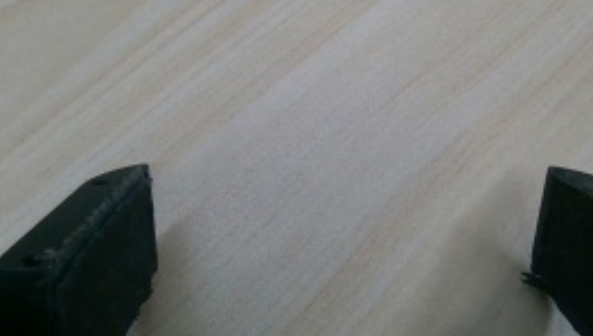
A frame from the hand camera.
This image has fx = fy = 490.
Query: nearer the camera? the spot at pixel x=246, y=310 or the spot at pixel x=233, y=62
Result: The spot at pixel x=246, y=310
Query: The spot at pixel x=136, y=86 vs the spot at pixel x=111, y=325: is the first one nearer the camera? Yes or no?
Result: No
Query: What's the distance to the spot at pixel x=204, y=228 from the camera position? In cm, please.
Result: Approx. 11.4 cm
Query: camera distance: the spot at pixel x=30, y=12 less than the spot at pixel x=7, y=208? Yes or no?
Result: No
